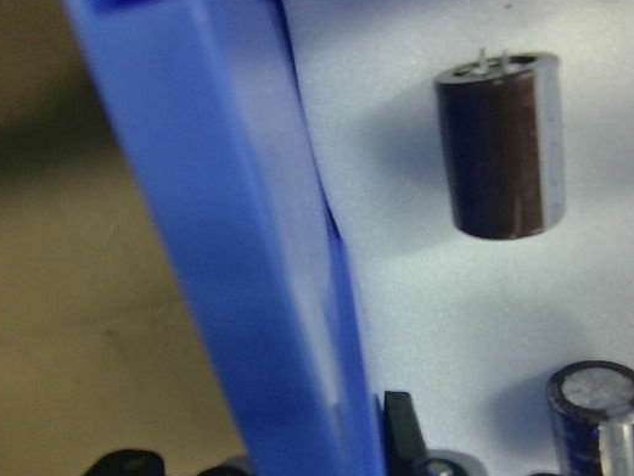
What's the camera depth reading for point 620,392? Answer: Roughly 22 cm
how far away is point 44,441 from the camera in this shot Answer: Roughly 25 cm
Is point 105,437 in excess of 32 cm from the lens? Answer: No
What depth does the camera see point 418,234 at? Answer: Roughly 21 cm
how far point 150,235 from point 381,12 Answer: Roughly 12 cm
